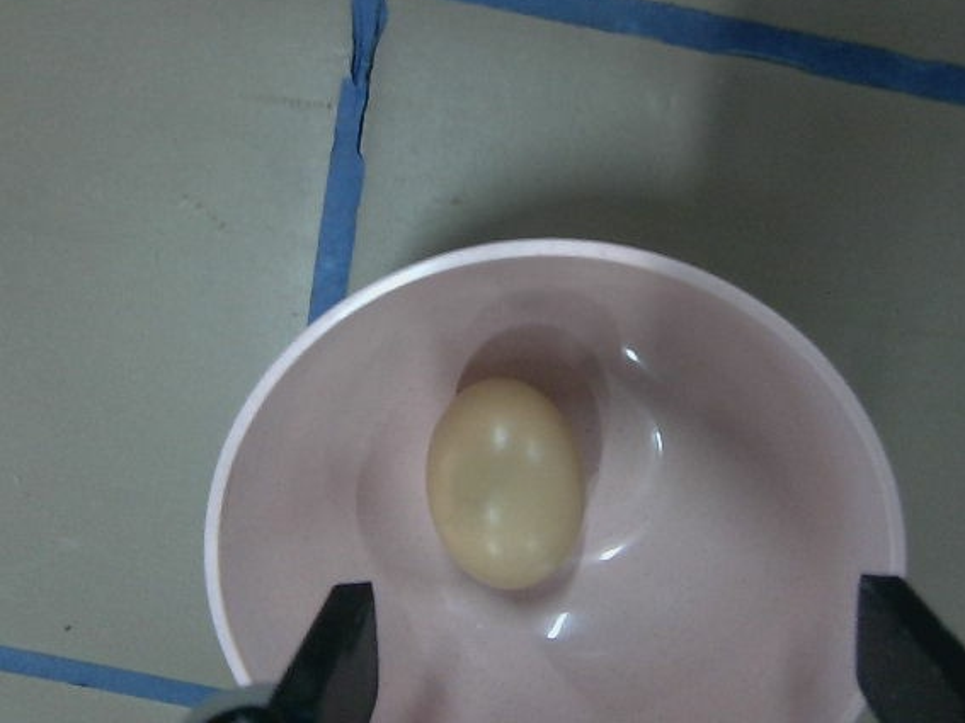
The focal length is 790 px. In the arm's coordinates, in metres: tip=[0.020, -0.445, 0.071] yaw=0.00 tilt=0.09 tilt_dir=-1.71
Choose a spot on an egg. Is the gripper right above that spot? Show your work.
Egg: at (504, 463)
Where the gripper would land: (596, 468)
Offset right in the picture: about -0.024 m
Offset up in the picture: about 0.013 m
Picture right, in the arm's axes = (cos(yaw), sin(yaw)) = (cos(0.00), sin(0.00)) = (1.000, 0.000)
Picture up, in the arm's axes = (-sin(yaw), cos(yaw)) = (0.000, 1.000)
Move = offset right * picture right + offset up * picture up = -0.024 * (1.000, 0.000) + 0.013 * (0.000, 1.000) = (-0.024, 0.013) m
Goal = tip + move = (0.020, -0.445) + (-0.024, 0.013) = (-0.004, -0.432) m
Length of the move = sqrt((-0.024)^2 + 0.013^2) = 0.027 m
Lined up (within 0.02 m)? 0.027 >= 0.02, so no
